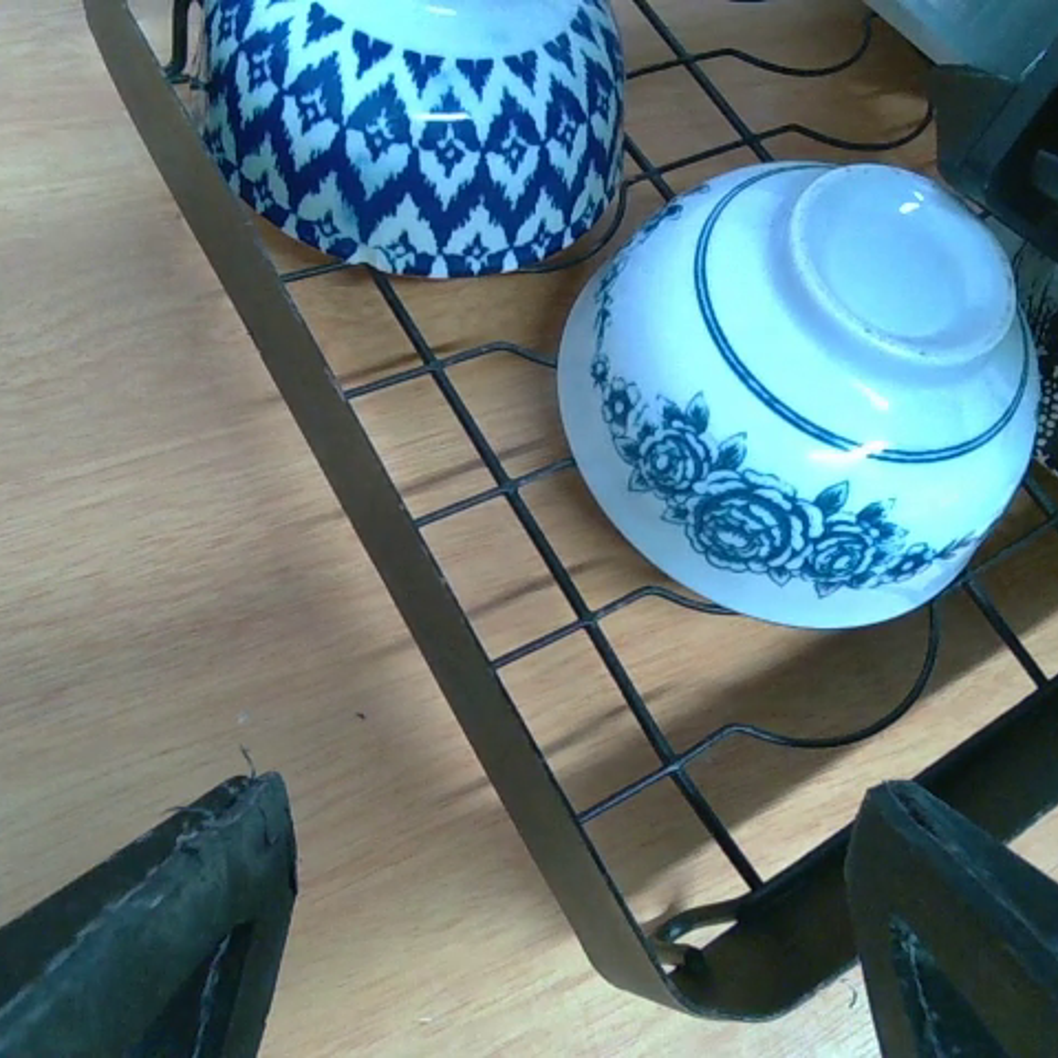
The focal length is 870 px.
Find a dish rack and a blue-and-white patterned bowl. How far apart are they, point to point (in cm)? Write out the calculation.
Dish rack: pixel (743, 953), depth ~ 15.1 cm
Blue-and-white patterned bowl: pixel (799, 386), depth ~ 15.3 cm
Offset in the image plane ~ 10.0 cm
Depth offset = 15.3 - 15.1 = 0.2 cm
Total distance = sqrt(offset in the image plane**2 + depth offset**2) = sqrt(10.0**2 + 0.2**2) = 10.0 cm
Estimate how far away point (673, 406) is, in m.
0.16
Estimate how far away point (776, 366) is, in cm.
15.3
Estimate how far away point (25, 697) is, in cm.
18.1
